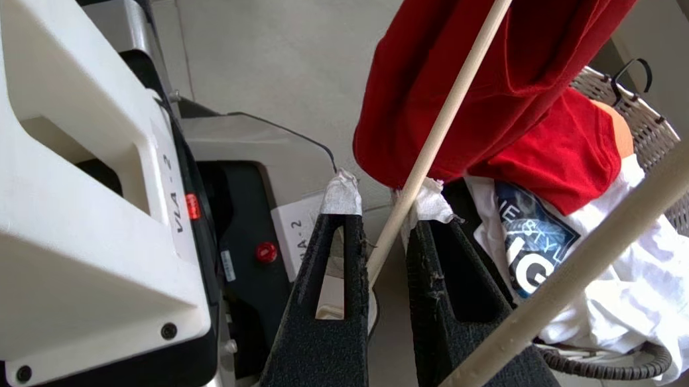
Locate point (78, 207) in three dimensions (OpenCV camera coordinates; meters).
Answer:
(-0.105, 0.006, 0.168)

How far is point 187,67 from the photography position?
951 millimetres

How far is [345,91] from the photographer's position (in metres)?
0.93

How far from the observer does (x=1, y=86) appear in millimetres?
139

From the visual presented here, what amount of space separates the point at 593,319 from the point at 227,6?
0.96 meters

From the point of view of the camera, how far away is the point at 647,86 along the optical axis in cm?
79.4

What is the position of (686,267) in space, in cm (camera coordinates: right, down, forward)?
(35.3, 7.6, 43.1)

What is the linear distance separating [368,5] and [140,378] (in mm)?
929

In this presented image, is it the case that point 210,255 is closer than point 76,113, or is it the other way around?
point 76,113

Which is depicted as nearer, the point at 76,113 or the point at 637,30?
the point at 76,113

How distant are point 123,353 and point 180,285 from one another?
0.06m

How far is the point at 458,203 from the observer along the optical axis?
510 millimetres

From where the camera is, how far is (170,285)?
247 millimetres

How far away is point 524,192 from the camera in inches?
18.18

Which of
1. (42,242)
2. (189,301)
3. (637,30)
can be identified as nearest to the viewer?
(42,242)

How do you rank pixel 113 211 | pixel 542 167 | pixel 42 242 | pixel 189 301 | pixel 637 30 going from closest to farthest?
pixel 42 242, pixel 113 211, pixel 189 301, pixel 542 167, pixel 637 30

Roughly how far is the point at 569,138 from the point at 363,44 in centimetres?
58.8

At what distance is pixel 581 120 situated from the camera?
1.645 feet

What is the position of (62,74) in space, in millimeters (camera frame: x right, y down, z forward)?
(-138, -58, 209)

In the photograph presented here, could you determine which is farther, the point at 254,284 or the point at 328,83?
the point at 328,83

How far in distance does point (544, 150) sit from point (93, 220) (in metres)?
0.44

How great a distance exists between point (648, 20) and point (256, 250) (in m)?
0.79

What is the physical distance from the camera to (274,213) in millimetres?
573
